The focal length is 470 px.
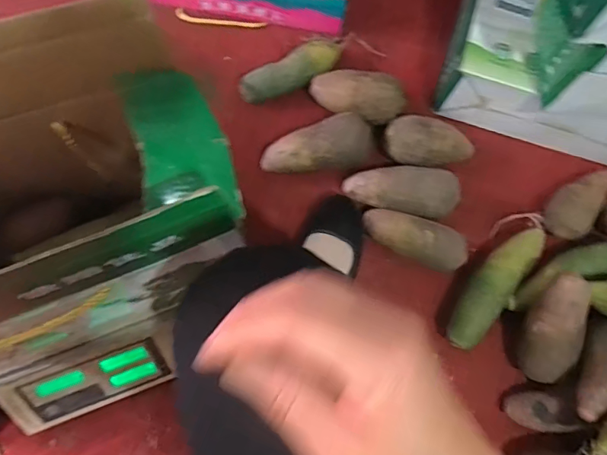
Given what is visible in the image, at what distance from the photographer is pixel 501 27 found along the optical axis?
77.2 centimetres

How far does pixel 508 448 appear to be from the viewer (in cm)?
65.6

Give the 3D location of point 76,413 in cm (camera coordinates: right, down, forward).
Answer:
(-31.1, 25.5, 64.9)

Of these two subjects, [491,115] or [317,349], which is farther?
[491,115]

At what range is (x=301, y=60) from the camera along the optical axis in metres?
0.740

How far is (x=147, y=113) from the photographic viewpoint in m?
0.331

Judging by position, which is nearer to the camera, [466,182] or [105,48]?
[105,48]

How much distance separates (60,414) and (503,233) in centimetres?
69.8

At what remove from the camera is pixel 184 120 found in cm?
35.1

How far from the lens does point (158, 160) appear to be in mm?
329

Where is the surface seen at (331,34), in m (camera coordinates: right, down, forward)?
(0.048, -0.329, 0.804)

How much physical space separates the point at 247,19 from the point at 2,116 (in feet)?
1.713

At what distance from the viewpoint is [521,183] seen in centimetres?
75.1

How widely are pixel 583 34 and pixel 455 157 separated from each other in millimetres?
260

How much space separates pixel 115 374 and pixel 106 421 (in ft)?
0.244

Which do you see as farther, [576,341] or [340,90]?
[340,90]

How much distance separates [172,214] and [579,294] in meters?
0.549

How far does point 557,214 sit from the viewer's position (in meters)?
0.697

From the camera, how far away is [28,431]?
0.636 m

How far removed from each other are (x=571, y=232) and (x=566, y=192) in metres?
0.065

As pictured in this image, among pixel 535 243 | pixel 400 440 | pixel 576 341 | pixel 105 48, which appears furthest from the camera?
pixel 535 243

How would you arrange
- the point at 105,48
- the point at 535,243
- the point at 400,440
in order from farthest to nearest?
the point at 535,243, the point at 105,48, the point at 400,440

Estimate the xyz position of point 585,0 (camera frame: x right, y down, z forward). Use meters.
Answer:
(0.287, -0.232, 0.479)
